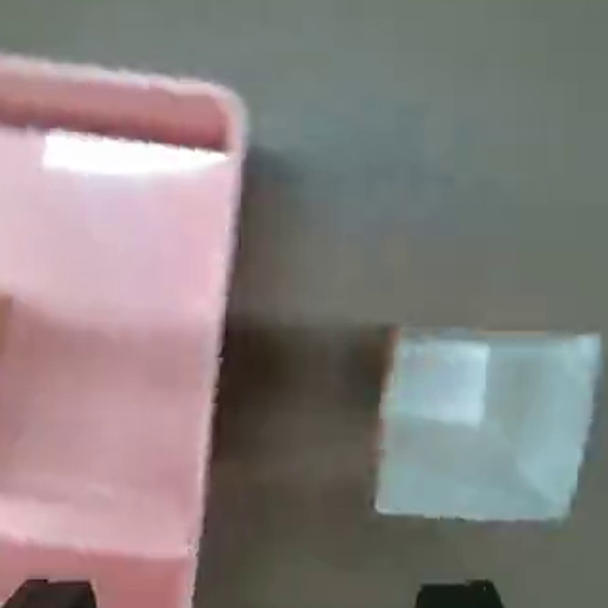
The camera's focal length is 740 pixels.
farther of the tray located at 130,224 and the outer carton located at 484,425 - the tray
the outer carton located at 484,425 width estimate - 7.8 centimetres
